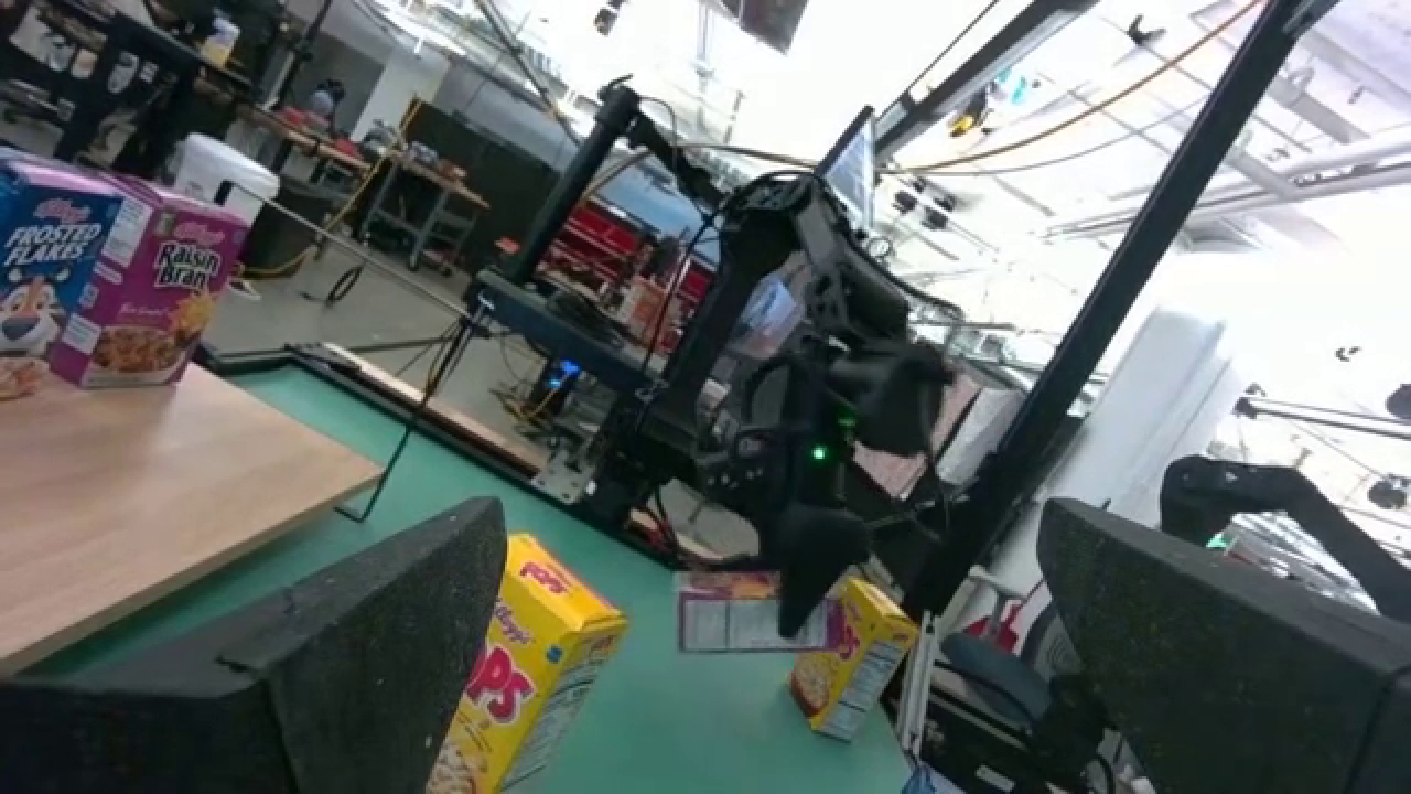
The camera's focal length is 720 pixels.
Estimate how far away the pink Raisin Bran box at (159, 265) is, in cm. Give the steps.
True span ≈ 12.5 cm
Edges: (117, 384), (184, 197)
Span in pixels = √((184 - 117)² + (384 - 197)²) = 199 px
Distance from the camera = focal length · true span / span in pixels = 720 · 12.5 / 199 = 45.2 cm
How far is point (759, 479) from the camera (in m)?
0.50
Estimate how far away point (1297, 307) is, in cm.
347.7
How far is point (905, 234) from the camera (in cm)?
456.4
